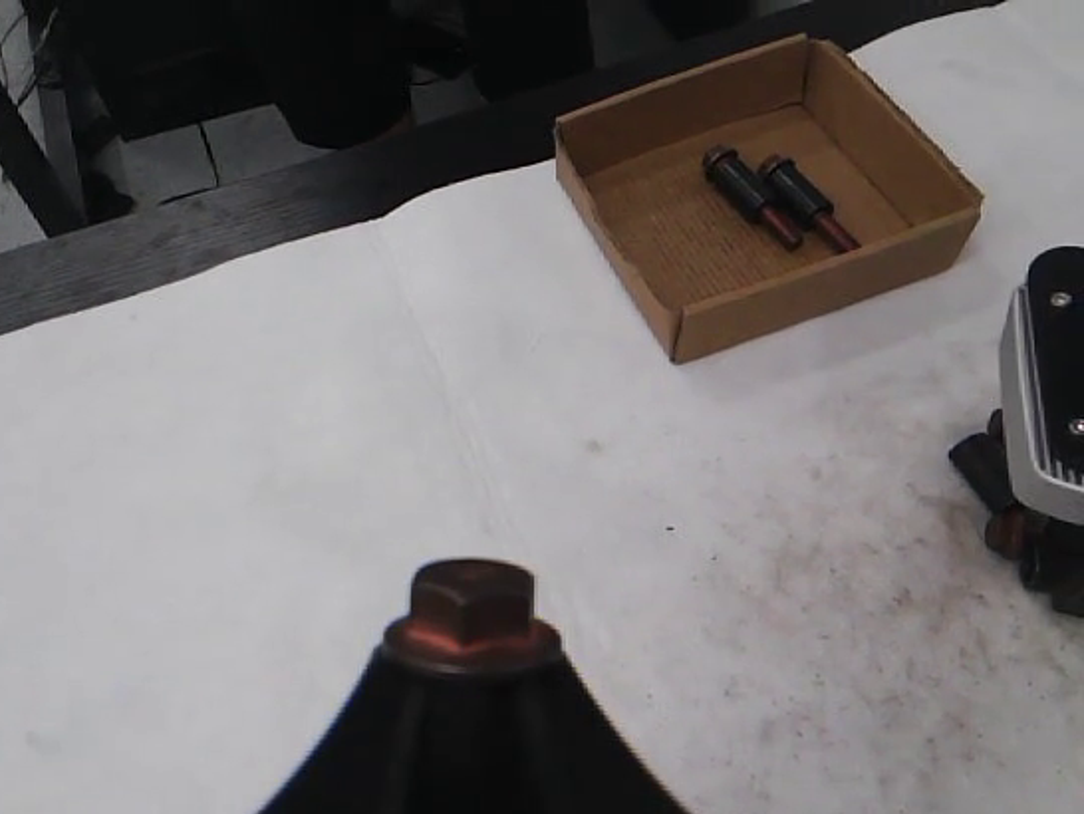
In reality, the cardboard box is 168mm wide.
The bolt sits 108mm from the camera.
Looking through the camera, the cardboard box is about 451mm away.
